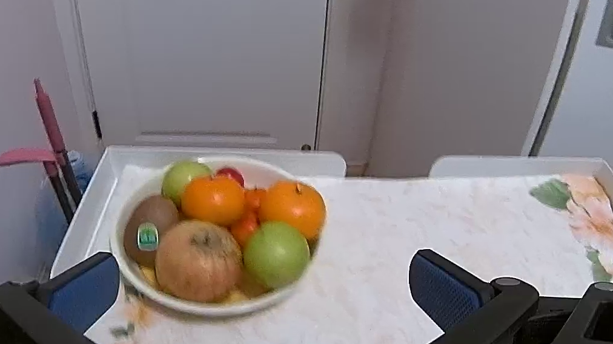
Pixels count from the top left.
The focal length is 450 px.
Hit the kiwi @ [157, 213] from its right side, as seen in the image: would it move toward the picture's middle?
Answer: no
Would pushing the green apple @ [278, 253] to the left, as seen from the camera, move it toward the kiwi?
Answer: yes
